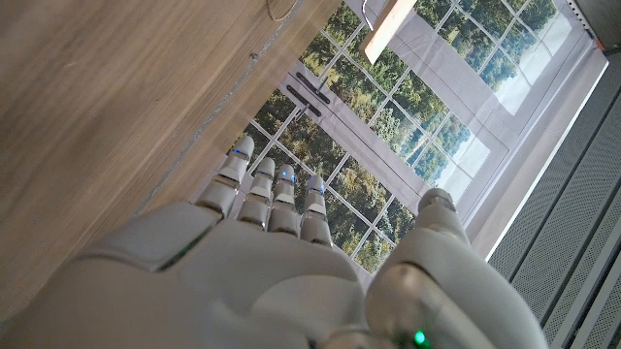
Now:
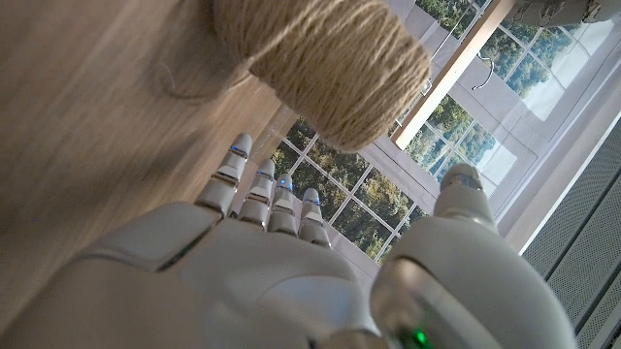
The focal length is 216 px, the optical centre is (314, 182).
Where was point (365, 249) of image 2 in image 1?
[341, 245]
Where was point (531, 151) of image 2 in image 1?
[503, 144]
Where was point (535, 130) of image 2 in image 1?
[505, 124]
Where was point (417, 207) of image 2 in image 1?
[395, 200]
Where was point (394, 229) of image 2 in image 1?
[371, 223]
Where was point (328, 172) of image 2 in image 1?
[301, 159]
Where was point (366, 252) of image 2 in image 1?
[342, 248]
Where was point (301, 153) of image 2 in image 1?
[271, 138]
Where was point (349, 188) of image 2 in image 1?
[324, 178]
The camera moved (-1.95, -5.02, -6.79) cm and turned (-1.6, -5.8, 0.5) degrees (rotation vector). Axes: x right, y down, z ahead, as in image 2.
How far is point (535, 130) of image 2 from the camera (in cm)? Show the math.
Match in image 1: (505, 124)
Lens distortion: small
Without the rotation = (505, 124) rotated by (1.6, 5.8, -0.5) degrees = (549, 109)
Disparity in y = 109 - 130 = -21 px
Pixels from centre = 109 - 182 = -73 px
Depth = (focal length × move down - pixels from centre × move ahead) / disparity = (216 × (-5.02) - (-73) × (-6.79)) / (-21) = (-1084.32 - 495.67) / (-21) = -1579.99 / (-21) = 75.2 cm
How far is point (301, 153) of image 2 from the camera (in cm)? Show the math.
Match in image 1: (271, 138)
Lens distortion: small
Without the rotation = (271, 138) rotated by (1.6, 5.8, -0.5) degrees = (293, 133)
Disparity in y = 133 - 153 = -20 px
Pixels from centre = 133 - 182 = -49 px
Depth = (focal length × move down - pixels from centre × move ahead) / disparity = (216 × (-5.02) - (-49) × (-6.79)) / (-20) = (-1084.32 - 332.71) / (-20) = -1417.03 / (-20) = 70.9 cm
